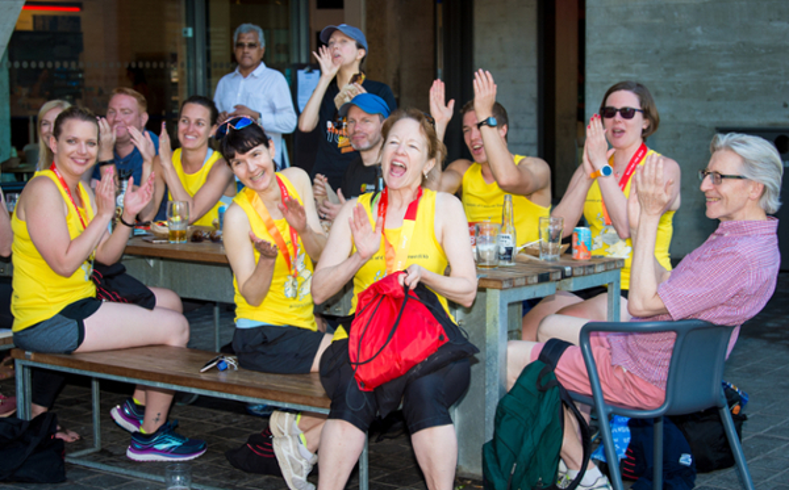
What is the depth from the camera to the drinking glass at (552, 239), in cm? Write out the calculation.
Edge pixels: (550, 217), (550, 261)
Real size parallel to the image plane ~ 20.0 cm
Apparent size = 261 - 217 = 44 px
Focal length ~ 850 px
Distance = focal length * real size / apparent size = 850 * 20.0 / 44 = 386.4 cm
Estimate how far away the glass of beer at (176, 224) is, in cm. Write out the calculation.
Edge pixels: (178, 200), (178, 243)
Real size parallel to the image plane ~ 22.8 cm
Apparent size = 243 - 200 = 43 px
Distance = focal length * real size / apparent size = 850 * 22.8 / 43 = 450.7 cm
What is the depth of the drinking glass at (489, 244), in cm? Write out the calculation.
Edge pixels: (487, 222), (486, 267)
Real size parallel to the image plane ~ 19.5 cm
Apparent size = sqrt((487 - 486)**2 + (267 - 222)**2) = 45 px
Distance = focal length * real size / apparent size = 850 * 19.5 / 45 = 368.3 cm
